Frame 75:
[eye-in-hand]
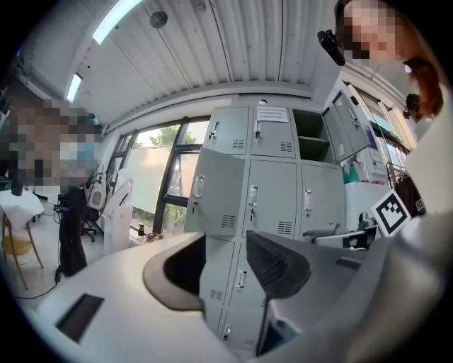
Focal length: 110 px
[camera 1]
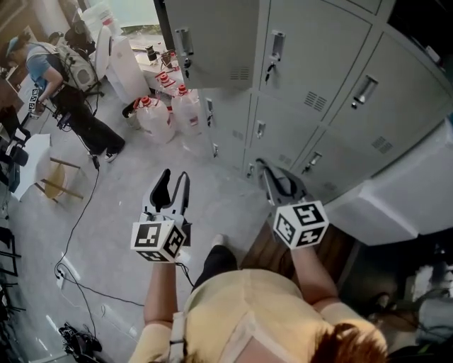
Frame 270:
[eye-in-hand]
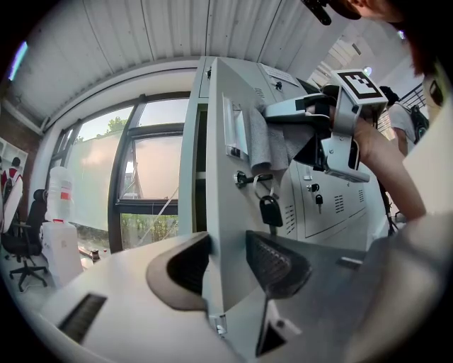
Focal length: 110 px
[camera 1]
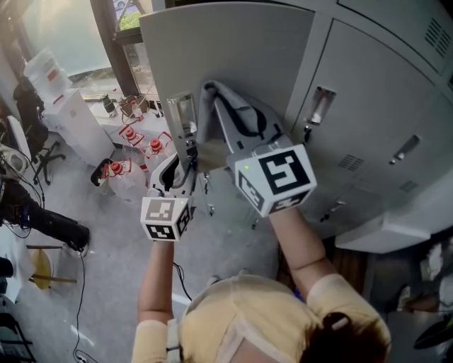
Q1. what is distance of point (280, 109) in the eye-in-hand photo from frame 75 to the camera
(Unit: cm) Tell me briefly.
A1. Around 64.6 centimetres.

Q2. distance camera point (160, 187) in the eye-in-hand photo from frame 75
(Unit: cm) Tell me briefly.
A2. I'd estimate 146.8 centimetres.

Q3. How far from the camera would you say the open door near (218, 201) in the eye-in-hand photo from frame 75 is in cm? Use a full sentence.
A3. The camera is 50.9 centimetres from the open door near (218, 201) in the eye-in-hand photo from frame 75.

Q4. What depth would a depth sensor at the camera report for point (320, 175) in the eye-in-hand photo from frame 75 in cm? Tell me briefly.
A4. Somewhere near 49.2 centimetres.

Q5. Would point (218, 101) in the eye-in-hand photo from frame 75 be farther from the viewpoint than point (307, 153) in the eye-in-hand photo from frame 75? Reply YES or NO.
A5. YES

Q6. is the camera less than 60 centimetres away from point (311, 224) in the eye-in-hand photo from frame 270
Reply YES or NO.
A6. YES

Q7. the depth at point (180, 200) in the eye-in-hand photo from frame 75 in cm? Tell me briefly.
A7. It's about 136.8 centimetres away.

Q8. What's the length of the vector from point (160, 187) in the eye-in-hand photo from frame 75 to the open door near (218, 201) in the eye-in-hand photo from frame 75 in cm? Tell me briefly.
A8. Best guess: 136.8 centimetres.

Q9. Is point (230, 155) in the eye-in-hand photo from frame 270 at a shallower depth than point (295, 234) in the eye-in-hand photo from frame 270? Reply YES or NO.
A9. YES

